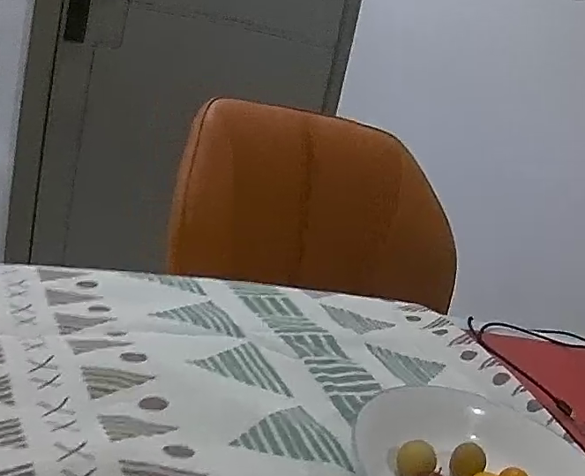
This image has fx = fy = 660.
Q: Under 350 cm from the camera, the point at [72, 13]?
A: yes
